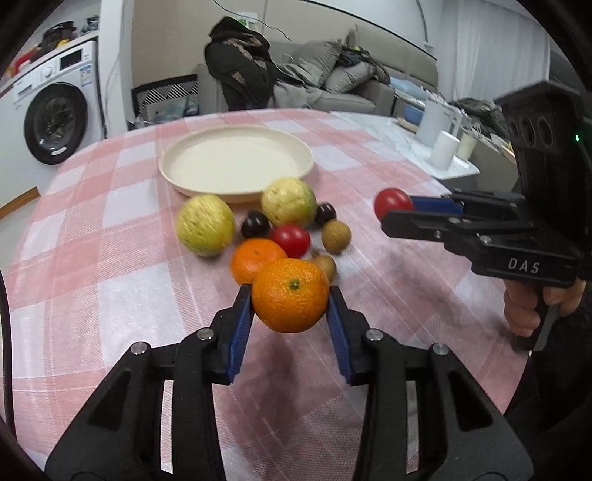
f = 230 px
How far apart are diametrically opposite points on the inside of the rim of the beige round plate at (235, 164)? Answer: about 7.5 in
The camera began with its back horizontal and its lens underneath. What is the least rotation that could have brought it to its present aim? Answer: about 44 deg
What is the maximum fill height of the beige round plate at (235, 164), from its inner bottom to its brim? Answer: about 1.0 in
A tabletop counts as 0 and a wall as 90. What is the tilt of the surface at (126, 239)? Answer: about 0 deg
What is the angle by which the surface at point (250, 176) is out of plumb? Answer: about 89 deg
